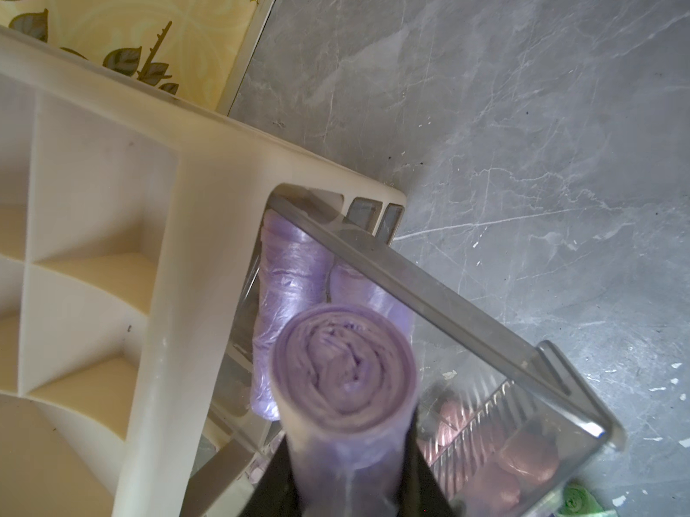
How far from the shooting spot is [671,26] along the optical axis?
0.725 ft

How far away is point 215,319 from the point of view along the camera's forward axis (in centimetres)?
10.1

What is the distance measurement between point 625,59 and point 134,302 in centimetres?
36.1

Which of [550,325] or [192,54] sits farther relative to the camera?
[192,54]

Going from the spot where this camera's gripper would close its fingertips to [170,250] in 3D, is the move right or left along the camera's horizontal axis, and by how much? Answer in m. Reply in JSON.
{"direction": "left", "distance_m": 0.050}

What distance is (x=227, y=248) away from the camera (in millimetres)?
92

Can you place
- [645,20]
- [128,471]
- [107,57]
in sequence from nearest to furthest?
[128,471] → [645,20] → [107,57]

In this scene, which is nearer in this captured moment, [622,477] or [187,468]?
[187,468]

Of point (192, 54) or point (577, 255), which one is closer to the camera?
point (577, 255)

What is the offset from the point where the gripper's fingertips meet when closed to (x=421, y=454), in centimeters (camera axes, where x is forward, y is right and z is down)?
(-2.2, 1.9, -0.5)

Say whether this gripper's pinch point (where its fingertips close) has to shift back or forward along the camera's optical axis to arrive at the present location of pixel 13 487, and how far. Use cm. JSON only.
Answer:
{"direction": "forward", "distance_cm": 5.3}

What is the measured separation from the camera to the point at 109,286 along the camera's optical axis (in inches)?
3.90

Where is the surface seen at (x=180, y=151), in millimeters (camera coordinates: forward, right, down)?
(76, -43, -26)

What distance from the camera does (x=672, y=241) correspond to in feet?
0.767

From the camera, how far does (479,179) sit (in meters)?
0.282

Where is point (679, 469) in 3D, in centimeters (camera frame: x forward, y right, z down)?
(24.7, 28.3, 16.8)

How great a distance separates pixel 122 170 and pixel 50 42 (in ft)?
0.901

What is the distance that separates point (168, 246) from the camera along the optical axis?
8.2cm

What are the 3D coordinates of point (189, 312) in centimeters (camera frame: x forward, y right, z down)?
(9.1, -4.9, 1.6)

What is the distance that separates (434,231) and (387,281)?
224 millimetres

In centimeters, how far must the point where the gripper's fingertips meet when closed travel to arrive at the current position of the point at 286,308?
6.1

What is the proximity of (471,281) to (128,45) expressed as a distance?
41.6cm

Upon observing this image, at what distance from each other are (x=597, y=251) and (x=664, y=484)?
19.7 cm

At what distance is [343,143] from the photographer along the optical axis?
1.085 feet

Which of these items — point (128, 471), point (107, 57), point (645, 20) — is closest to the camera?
point (128, 471)

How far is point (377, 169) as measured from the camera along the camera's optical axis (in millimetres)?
319

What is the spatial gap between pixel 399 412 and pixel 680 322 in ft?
1.030
